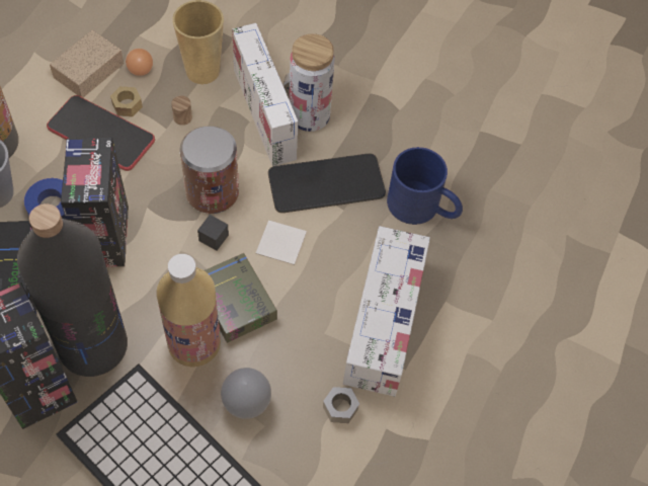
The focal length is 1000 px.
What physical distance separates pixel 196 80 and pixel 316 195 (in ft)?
0.873

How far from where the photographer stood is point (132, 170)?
140.0 centimetres

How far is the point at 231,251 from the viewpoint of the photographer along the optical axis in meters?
1.343

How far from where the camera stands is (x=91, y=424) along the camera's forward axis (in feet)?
3.922

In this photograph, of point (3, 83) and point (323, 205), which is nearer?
point (323, 205)

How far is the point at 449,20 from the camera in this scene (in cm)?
156.8

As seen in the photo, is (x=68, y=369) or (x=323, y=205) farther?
(x=323, y=205)

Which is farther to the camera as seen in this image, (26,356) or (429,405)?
(429,405)

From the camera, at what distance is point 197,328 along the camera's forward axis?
116.5 cm

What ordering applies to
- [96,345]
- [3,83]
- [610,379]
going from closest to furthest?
[96,345]
[610,379]
[3,83]

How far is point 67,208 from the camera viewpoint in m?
1.191

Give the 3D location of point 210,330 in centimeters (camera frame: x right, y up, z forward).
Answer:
(-13.6, -10.5, 119.2)

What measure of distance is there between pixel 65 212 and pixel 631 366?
0.740 m

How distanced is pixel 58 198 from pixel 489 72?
2.188 ft

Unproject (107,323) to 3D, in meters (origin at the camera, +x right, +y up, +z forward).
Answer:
(-0.251, -0.094, 1.158)

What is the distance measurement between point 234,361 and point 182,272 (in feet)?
0.694

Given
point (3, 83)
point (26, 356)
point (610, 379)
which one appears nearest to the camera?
point (26, 356)

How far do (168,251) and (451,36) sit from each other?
0.567m

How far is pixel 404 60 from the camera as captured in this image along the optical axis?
1.524 m

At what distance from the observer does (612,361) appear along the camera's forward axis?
128.7cm

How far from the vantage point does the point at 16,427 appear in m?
1.207

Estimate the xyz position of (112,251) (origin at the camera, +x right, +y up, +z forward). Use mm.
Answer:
(-273, -11, 1286)

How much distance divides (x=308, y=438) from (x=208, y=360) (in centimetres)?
16.1
